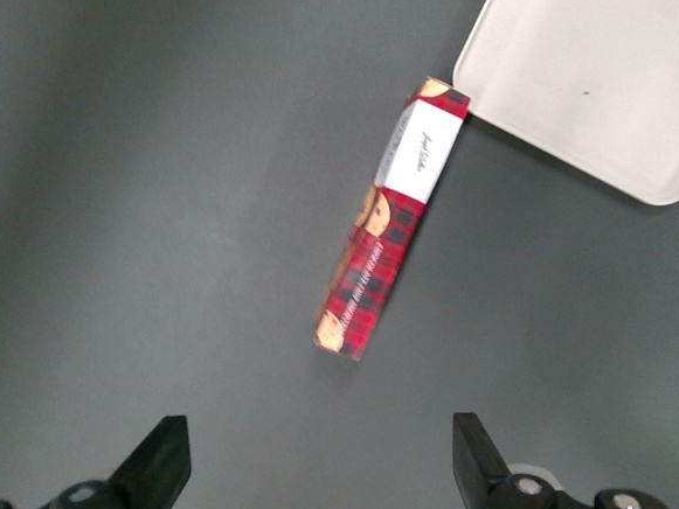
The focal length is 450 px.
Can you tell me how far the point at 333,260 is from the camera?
1.501ft

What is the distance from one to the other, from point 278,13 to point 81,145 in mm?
226

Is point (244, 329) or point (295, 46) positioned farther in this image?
point (244, 329)

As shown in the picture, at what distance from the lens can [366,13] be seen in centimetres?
42.7

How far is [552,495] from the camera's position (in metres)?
0.096

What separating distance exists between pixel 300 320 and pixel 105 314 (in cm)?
19.9

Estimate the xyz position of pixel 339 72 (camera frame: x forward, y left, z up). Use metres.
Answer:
(0.434, 0.000, 0.172)

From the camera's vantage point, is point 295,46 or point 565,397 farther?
point 565,397

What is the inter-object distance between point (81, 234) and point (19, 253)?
0.066m

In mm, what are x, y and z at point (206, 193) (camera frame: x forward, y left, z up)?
(449, 130, 60)

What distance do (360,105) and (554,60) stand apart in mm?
189

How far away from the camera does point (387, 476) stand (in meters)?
0.489

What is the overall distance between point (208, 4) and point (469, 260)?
34.8cm

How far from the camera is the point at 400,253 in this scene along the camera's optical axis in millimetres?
372

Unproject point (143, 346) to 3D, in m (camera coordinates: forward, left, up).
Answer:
(0.468, 0.202, -0.095)

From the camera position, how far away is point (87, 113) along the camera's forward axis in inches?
17.26

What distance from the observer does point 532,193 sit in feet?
1.473

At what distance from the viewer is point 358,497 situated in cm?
49.2

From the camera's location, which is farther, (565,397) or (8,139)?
(565,397)

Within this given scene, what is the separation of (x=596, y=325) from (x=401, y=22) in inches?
14.29

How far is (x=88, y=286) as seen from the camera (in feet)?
1.509
